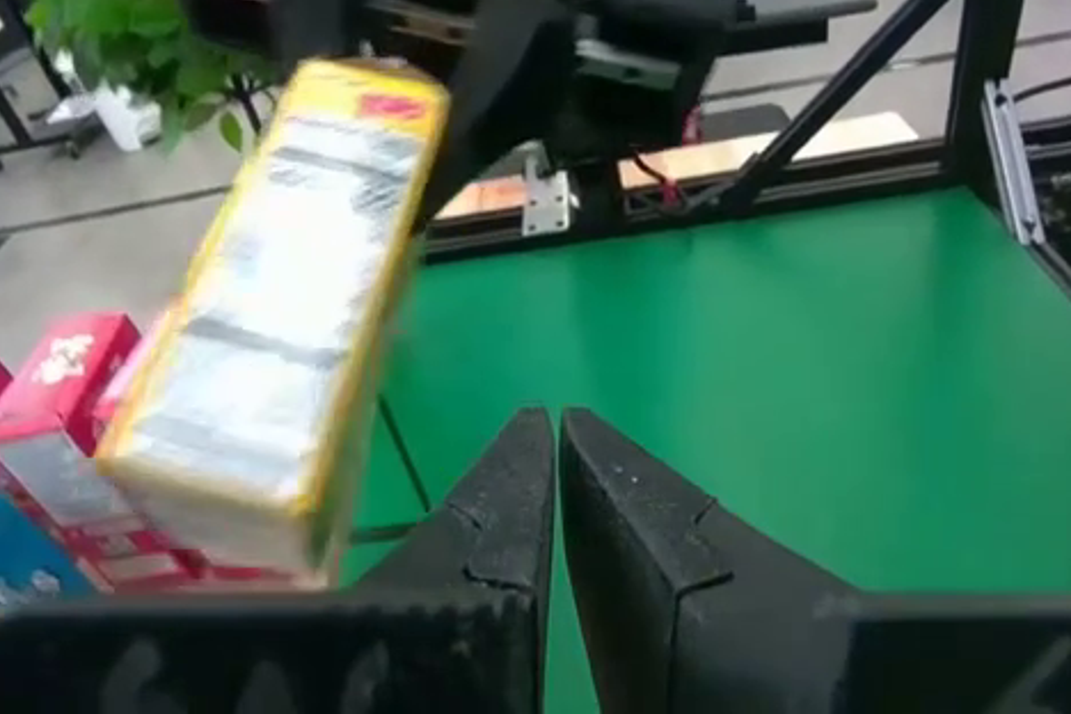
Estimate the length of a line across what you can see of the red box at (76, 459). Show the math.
Actual size ≈ 11.6 cm
Opposite edges: (48, 331), (101, 570)
Size in pixels = √((101 - 48)² + (570 - 331)²) = 245 px
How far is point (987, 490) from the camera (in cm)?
47.0
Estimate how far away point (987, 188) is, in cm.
71.0
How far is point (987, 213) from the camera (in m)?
0.695
